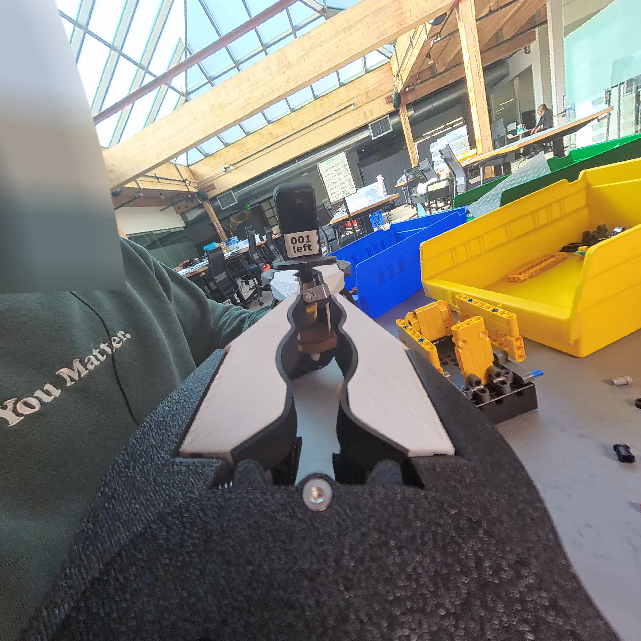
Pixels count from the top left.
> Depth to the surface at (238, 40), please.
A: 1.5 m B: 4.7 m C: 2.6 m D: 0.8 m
B
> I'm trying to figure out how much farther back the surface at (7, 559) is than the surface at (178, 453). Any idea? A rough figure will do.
0.1 m
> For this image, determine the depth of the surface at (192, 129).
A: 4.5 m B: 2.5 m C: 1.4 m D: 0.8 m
A
